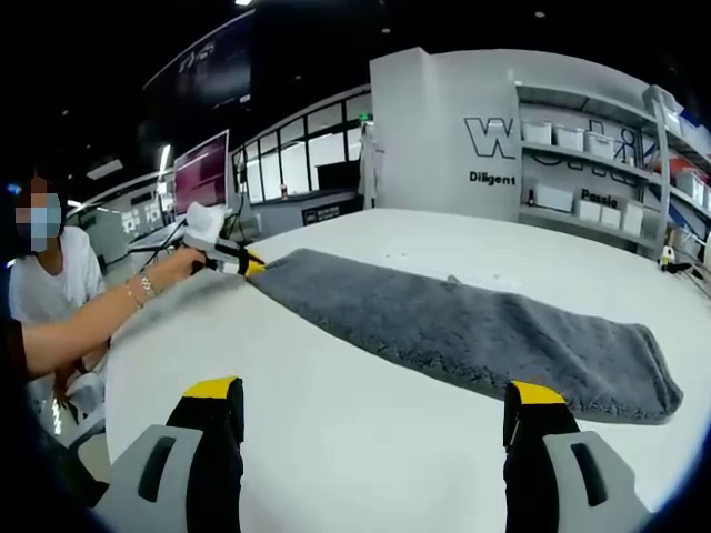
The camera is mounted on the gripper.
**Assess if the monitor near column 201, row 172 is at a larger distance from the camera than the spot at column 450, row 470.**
Yes.

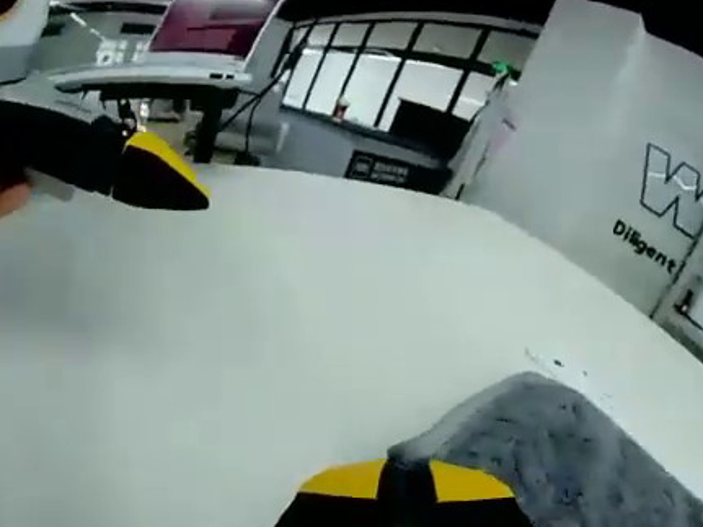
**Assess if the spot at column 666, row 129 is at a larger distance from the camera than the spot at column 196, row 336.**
Yes.

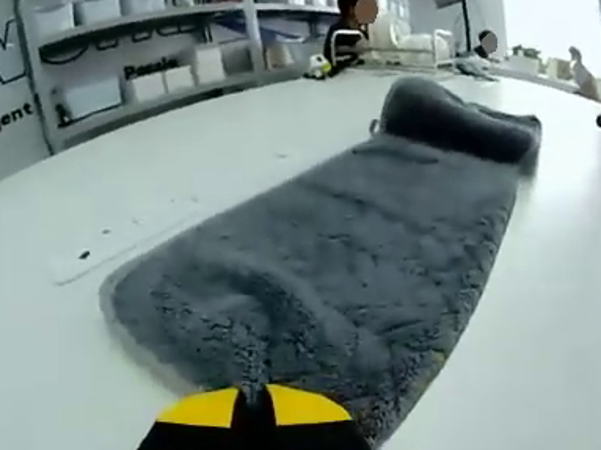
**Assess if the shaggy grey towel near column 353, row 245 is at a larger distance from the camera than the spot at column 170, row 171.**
No.

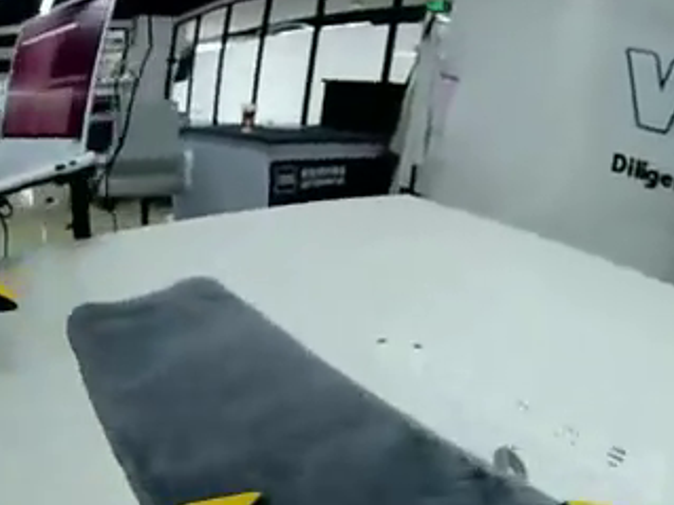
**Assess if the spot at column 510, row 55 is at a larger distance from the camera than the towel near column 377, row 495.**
Yes.

